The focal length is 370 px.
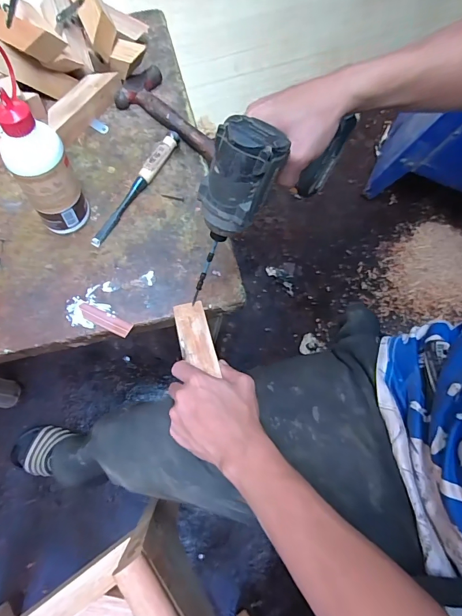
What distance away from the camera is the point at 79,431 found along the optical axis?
909 millimetres

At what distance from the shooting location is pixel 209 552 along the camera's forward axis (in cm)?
88.0

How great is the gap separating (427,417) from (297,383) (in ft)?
0.443

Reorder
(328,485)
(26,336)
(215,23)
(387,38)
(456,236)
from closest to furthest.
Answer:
(328,485), (26,336), (215,23), (456,236), (387,38)

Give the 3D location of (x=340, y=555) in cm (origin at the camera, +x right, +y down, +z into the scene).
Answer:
(8.0, 18.4, 28.3)

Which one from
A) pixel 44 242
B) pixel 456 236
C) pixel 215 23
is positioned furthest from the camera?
pixel 456 236

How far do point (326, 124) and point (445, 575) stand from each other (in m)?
0.427

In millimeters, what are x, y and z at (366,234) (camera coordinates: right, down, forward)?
(416, -230, 1215)

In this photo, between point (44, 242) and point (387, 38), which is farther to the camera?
point (387, 38)

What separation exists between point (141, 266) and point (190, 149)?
0.218 m

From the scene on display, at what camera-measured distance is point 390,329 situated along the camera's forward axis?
3.661ft

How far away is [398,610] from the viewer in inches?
10.06

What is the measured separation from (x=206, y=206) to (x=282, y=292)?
0.773m

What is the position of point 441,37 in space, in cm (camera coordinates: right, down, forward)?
(17.6, -23.0, 33.8)

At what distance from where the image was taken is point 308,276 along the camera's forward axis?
3.736 feet

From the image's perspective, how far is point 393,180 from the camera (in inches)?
46.87

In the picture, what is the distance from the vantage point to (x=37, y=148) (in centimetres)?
41.0

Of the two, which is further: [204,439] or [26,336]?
[26,336]

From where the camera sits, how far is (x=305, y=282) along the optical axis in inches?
44.50

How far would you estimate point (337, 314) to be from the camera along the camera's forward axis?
1105 mm

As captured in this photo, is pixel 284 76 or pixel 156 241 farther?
pixel 284 76

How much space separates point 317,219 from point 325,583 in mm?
1049

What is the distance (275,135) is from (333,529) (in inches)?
12.94
